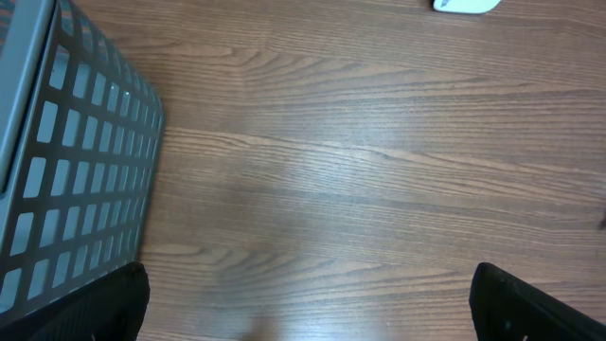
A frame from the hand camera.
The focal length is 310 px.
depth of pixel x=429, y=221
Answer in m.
0.437 metres
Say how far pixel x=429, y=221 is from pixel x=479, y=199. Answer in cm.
8.0 centimetres
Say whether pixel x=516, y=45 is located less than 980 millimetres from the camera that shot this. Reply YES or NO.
YES
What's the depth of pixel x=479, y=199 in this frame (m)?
0.440 metres
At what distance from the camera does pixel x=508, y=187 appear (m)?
0.441 metres
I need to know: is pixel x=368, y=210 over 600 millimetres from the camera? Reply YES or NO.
NO
